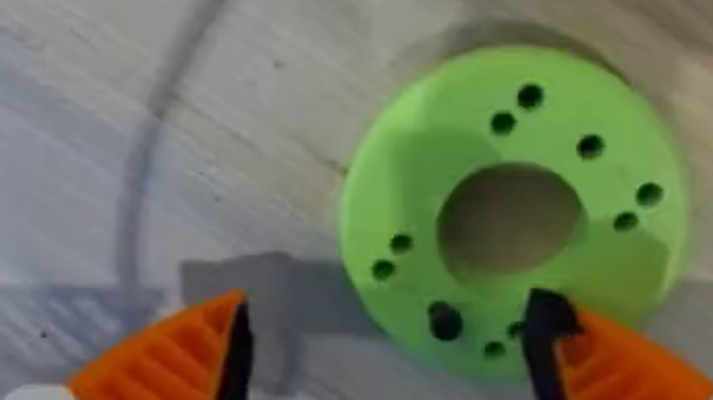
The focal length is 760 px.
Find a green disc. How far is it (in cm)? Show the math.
Location: (523, 108)
Opposite edges: (351, 276), (668, 136)
Size in the image = √((668 - 351)² + (276 - 136)²) = 347 px
Physical size ≈ 8.6 cm
Distance = focal length · physical size / size in the image = 760 · 8.6 / 347 = 18.8 cm
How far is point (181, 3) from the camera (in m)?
0.196
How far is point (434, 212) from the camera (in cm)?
19.2
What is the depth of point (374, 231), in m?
0.196
